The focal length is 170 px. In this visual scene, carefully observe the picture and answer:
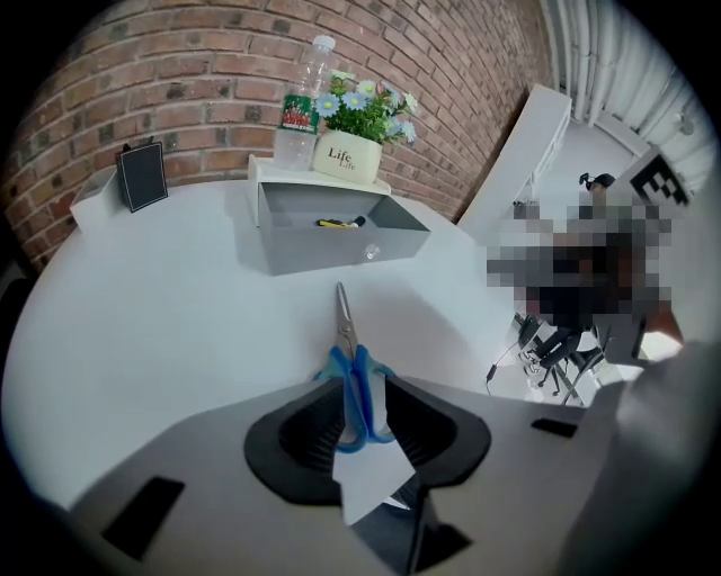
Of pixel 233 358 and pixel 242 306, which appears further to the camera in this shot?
pixel 242 306

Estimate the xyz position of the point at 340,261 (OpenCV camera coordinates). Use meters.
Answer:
(-0.028, -0.036, 0.206)

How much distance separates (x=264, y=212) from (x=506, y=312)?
0.450 metres

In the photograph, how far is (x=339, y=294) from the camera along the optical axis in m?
0.181

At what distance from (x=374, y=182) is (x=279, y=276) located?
0.901ft

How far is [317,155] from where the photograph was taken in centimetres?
24.3

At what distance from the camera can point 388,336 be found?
16.6 centimetres

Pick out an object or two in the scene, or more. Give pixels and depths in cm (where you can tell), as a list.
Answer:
- water bottle [299, 114]
- flower pot [347, 154]: 23.5 cm
- scissors [352, 368]: 13.0 cm
- small dark stand [142, 176]

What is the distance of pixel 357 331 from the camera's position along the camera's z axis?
6.28 inches

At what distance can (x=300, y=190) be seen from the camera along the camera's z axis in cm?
22.7

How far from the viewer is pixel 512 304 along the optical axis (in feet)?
1.088

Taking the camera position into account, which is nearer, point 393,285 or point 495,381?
point 393,285

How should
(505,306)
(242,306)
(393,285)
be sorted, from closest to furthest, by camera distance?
(242,306) < (393,285) < (505,306)

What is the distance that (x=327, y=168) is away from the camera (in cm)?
25.2

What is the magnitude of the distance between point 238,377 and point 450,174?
114.6 centimetres

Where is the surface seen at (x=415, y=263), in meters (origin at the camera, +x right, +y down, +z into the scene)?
(0.090, -0.047, 0.288)

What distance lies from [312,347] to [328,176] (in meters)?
0.278

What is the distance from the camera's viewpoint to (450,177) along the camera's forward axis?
799 millimetres
